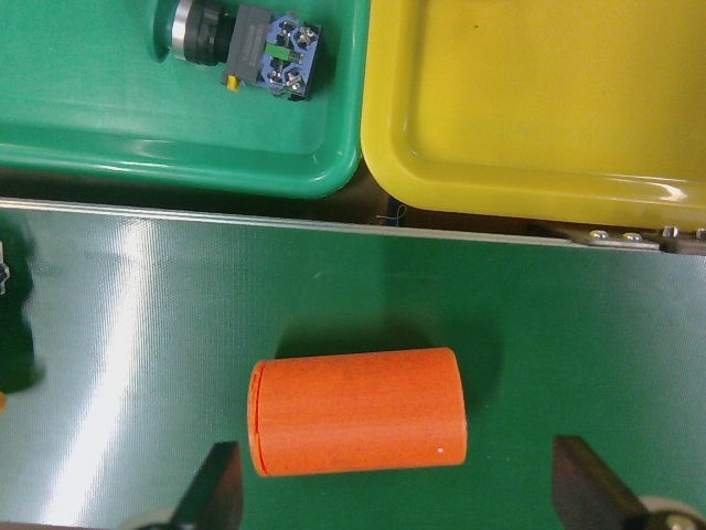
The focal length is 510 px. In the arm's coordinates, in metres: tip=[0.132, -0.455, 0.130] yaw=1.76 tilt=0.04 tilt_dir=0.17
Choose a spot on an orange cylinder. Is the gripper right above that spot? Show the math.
Orange cylinder: pixel (356, 410)
Going straight down, the gripper lands at: (387, 411)
Offset right in the picture ≈ -0.011 m
Offset up in the picture ≈ 0.000 m
Picture right, in the arm's axes = (cos(yaw), sin(yaw)) = (cos(1.76), sin(1.76)) = (-0.188, 0.982)
Picture up, in the arm's axes = (-sin(yaw), cos(yaw)) = (-0.982, -0.188)
Move = offset right × picture right + offset up × picture up = -0.011 × (-0.188, 0.982) + 0.000 × (-0.982, -0.188) = (0.002, -0.011) m
New position = tip + move = (0.132, -0.455) + (0.002, -0.011) = (0.134, -0.466) m
Distance to move = √(0.002² + (-0.011)²) = 0.011 m
Lined up (within 0.02 m)? 0.011 < 0.02, so yes
